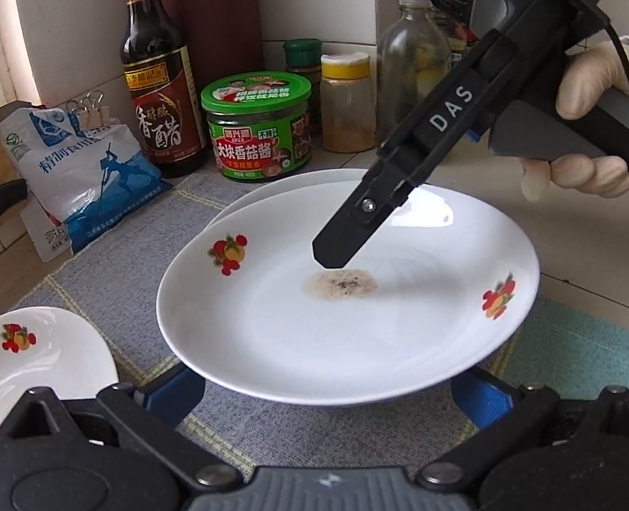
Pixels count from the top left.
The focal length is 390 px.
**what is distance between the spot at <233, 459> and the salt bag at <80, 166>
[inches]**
10.9in.

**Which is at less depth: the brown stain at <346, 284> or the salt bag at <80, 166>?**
The brown stain.

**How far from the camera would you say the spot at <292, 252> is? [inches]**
7.9in.

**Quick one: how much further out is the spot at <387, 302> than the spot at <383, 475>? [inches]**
4.4in.

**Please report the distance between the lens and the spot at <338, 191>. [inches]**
8.9in.

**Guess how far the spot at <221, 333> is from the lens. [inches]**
6.0in.

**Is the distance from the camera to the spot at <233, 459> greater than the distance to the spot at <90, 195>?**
No.

